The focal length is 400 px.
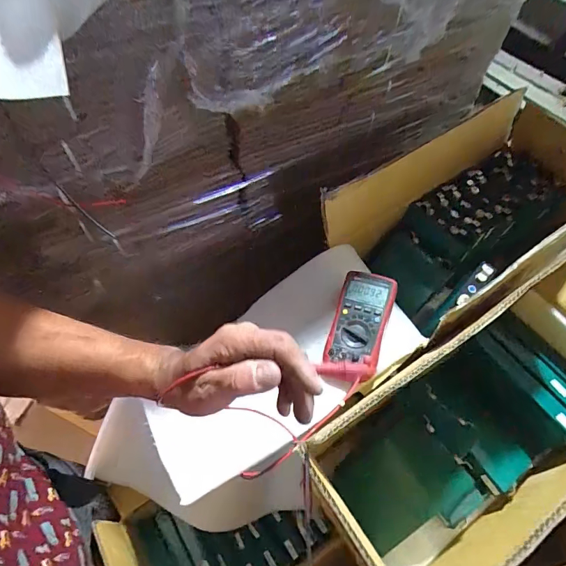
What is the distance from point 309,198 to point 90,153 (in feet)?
1.306

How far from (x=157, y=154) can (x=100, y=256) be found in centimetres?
22.6

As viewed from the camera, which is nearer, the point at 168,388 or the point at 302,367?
the point at 302,367

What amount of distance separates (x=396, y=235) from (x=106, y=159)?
562 millimetres

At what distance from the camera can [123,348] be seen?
360 mm

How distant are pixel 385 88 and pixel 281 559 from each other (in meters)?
0.906

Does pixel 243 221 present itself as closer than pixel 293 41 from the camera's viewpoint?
No

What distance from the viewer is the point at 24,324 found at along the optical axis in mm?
362

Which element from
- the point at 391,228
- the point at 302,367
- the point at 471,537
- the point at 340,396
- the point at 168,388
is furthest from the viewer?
the point at 391,228

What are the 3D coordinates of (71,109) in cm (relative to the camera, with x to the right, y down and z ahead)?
(-25.2, -20.7, 48.0)

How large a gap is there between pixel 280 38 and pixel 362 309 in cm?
40.3

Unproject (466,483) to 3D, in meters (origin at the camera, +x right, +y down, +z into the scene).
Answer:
(0.301, 0.328, 0.658)

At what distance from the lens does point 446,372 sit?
718 millimetres

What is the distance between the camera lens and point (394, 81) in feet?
2.393

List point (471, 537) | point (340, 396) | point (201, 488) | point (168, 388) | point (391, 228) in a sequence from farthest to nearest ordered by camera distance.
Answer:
1. point (391, 228)
2. point (471, 537)
3. point (340, 396)
4. point (201, 488)
5. point (168, 388)

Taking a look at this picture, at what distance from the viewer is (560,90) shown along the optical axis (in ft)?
3.201

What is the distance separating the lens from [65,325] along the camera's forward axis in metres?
0.374

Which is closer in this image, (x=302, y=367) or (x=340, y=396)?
(x=302, y=367)

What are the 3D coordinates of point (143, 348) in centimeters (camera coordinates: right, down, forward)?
(-12.6, 5.9, 36.3)

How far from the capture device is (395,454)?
73.8cm

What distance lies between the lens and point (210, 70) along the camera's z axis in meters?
0.488

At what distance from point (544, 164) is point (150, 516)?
103.6 centimetres

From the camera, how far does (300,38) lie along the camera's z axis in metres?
0.555
